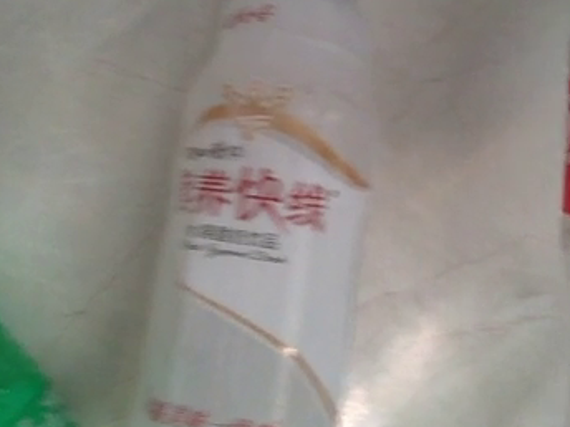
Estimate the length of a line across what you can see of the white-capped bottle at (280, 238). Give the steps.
Actual size ≈ 6.4 cm
Edge pixels: (168, 217), (360, 253)
Apparent size = √((360 − 168)² + (253 − 217)²) = 195 px
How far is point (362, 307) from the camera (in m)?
0.265
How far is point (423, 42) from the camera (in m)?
0.289
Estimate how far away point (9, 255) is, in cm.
22.3
